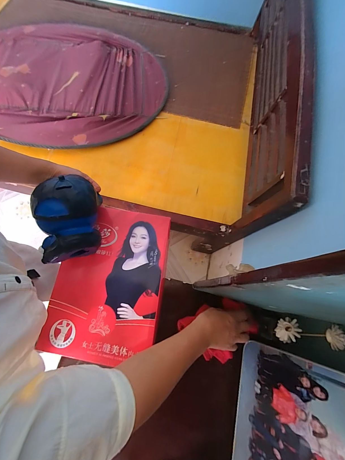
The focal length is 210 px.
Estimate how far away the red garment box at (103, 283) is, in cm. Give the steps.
Opposite edges: (121, 209), (90, 364)
Actual size ≈ 36.5 cm
Size in pixels = √((121 - 90)² + (364 - 209)²) = 158 px
Distance from the camera = focal length · actual size / size in pixels = 210 · 36.5 / 158 = 48.5 cm
